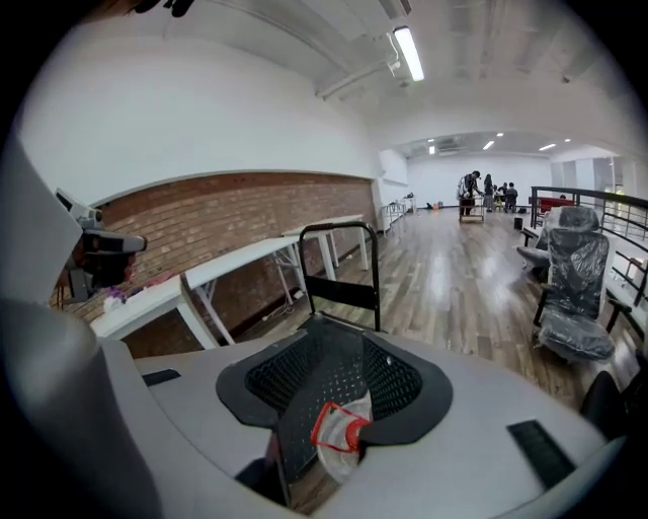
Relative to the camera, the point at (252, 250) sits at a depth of 1.0 m.
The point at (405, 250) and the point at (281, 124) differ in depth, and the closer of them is the point at (281, 124).
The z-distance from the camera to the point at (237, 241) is 1.2 m.
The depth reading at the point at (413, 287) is 1.4 m.
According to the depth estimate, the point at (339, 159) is 2.2 m from the camera.
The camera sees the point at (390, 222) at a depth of 4.1 m.
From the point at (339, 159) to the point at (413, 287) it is 2.1 m.
